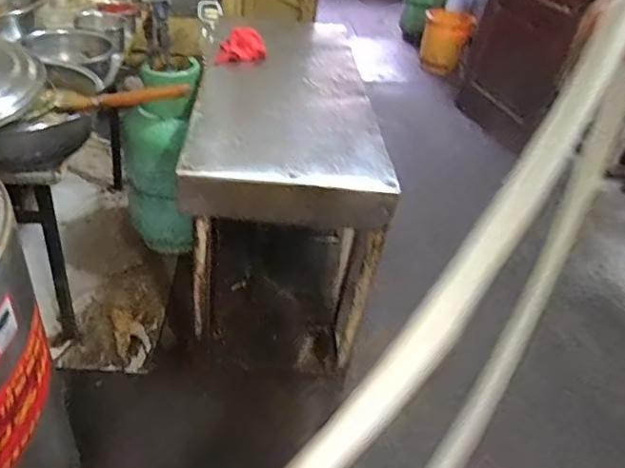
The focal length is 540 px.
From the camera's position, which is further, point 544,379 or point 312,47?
point 312,47

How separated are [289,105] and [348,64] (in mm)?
359

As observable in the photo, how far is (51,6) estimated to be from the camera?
1.537 metres

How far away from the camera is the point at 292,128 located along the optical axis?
1.284m

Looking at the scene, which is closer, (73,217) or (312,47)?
(312,47)

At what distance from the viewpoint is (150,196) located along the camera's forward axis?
167.4 cm

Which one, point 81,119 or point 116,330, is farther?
point 116,330

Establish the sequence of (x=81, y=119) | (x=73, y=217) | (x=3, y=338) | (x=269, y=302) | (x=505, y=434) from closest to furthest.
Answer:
(x=3, y=338) → (x=81, y=119) → (x=505, y=434) → (x=269, y=302) → (x=73, y=217)

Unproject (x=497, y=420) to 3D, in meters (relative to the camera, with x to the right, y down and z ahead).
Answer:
(0.495, 0.509, 1.549)

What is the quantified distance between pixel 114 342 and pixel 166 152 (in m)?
0.586

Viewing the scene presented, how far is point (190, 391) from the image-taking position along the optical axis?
1.478 m

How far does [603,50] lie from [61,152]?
0.856 meters

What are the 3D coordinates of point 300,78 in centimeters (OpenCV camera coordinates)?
(-4.1, -45.3, 154.4)

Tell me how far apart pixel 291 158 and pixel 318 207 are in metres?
0.130

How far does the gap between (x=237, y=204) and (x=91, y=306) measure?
76.0cm

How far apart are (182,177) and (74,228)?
903 mm

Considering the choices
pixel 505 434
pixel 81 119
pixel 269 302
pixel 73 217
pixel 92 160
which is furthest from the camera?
pixel 92 160

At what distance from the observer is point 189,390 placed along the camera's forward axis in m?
1.478

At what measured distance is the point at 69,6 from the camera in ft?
5.077

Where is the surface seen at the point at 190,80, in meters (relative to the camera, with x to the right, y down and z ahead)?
(-0.372, -0.463, 1.559)

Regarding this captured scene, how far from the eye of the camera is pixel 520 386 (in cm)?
159.7

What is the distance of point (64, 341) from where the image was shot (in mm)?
1477

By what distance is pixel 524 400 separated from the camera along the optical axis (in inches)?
62.53
